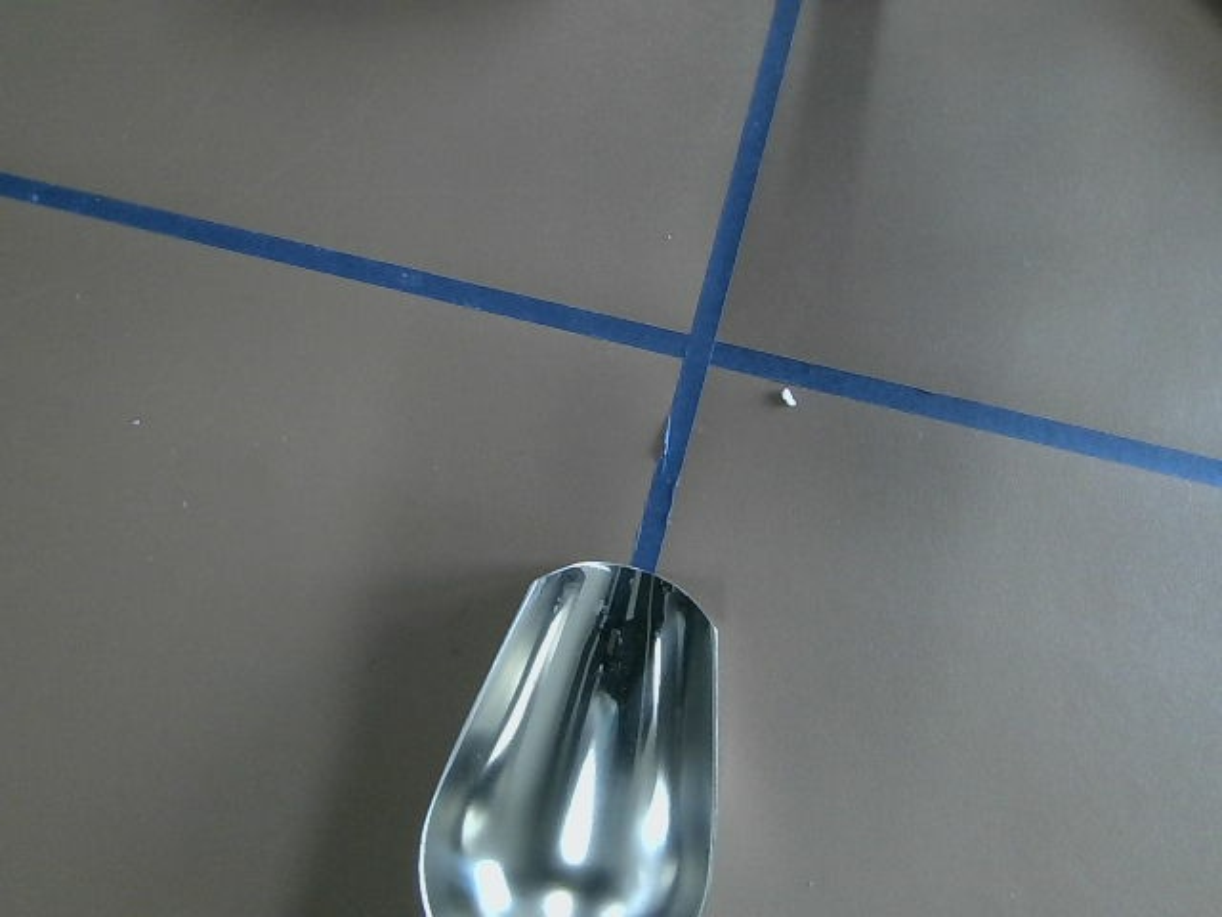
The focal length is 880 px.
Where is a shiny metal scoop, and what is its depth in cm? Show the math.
Pixel: (575, 801)
Edges: (459, 740), (715, 740)
Size in the image = 715 - 459 = 256 px
Physical size ~ 9.2 cm
Depth = focal length * physical size / size in the image = 880 * 9.2 / 256 = 31.6 cm
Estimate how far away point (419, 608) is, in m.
0.35
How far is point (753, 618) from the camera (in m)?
0.34
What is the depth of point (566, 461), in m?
0.35
